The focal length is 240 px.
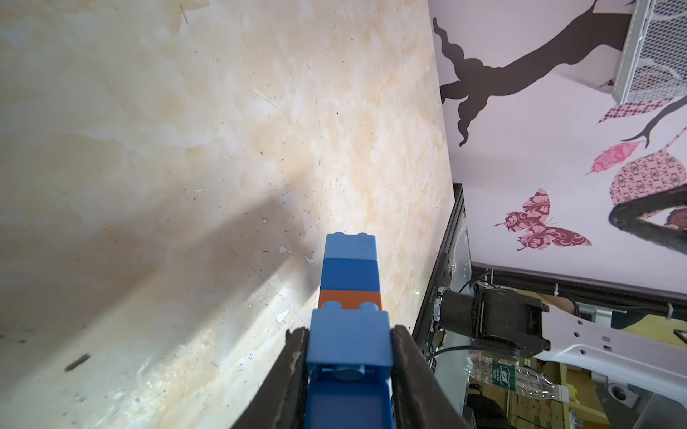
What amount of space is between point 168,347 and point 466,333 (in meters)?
0.413

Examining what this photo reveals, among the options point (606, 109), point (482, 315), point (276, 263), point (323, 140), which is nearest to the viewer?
point (276, 263)

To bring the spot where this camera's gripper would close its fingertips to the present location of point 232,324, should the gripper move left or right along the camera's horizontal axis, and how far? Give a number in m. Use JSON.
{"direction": "left", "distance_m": 0.065}

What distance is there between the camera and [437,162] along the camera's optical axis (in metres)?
0.464

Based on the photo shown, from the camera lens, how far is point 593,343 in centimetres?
29.3

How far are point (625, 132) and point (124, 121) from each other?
68.1 cm

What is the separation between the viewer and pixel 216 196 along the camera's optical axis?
0.426 feet

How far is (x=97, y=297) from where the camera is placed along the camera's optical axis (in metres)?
0.094

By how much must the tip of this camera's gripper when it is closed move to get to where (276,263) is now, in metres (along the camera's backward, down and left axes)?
(-0.067, -0.014, 0.047)

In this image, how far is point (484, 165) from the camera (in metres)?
0.581

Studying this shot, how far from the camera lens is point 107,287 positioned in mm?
96

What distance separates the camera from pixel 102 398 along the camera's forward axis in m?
0.095

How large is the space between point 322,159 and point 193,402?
161mm

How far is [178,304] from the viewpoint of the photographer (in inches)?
4.57

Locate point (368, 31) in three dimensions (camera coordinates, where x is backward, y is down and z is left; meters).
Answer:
(-0.254, -0.173, -0.023)

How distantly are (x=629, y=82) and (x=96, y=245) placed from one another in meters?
0.642

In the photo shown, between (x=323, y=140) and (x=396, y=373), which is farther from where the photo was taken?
(x=323, y=140)

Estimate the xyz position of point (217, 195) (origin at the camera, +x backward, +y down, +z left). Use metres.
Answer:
(-0.130, -0.005, 0.070)

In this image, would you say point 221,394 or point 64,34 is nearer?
point 64,34

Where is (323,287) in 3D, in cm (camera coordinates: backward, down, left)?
(-12.6, 4.0, 1.2)

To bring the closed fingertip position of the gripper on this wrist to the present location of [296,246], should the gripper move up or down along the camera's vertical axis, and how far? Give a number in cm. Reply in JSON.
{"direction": "up", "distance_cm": 2.2}

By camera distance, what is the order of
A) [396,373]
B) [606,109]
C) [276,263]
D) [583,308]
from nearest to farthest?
[396,373] → [276,263] → [606,109] → [583,308]

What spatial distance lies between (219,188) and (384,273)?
215 mm

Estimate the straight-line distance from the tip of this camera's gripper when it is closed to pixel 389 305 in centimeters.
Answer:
22.5

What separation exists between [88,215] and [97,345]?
1.89 inches

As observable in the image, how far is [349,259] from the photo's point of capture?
0.138 m
